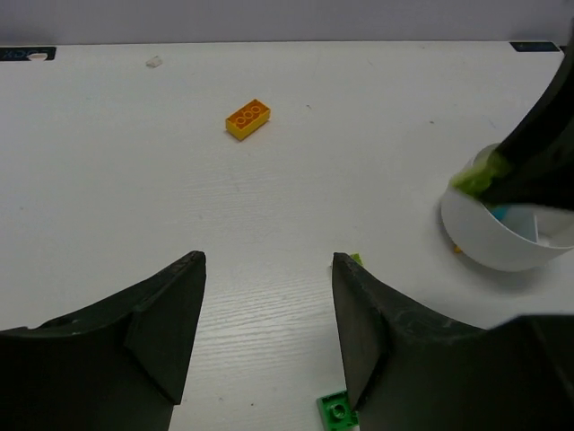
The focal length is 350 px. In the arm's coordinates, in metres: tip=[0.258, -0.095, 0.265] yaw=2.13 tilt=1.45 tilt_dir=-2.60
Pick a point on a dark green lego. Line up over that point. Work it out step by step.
Dark green lego: pixel (336, 411)
Spot straight below the gripper: (243, 365)
Error right in the image ~ 0.093 m
Error up in the image ~ -0.043 m
Image right, in the arm's axes = (cos(yaw), sin(yaw)) = (cos(2.13), sin(2.13)) = (-0.531, 0.848)
Image up, in the arm's axes = (-sin(yaw), cos(yaw)) = (-0.848, -0.531)
Move = error right * image right + error up * image up = 0.093 * (-0.531, 0.848) + (-0.043) * (-0.848, -0.531) = (-0.013, 0.102) m
Goal = tip + move = (0.258, -0.095) + (-0.013, 0.102) = (0.245, 0.007) m
Length of the move = sqrt((-0.013)**2 + 0.102**2) = 0.103 m
Lined up before the move (within 0.02 m)? 0.103 >= 0.02, so no
